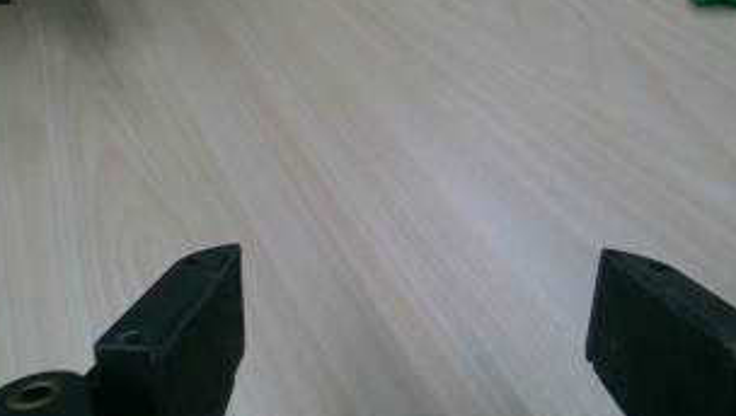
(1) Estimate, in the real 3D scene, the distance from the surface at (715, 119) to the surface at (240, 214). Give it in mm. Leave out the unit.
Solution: 158
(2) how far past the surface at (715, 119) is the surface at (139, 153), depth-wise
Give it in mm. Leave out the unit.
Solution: 35
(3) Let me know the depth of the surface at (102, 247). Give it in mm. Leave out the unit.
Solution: 180
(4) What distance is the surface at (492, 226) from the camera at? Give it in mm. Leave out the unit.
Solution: 160
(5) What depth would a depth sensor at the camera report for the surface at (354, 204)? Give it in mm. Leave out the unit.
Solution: 174
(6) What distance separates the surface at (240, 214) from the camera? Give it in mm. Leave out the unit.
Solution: 179
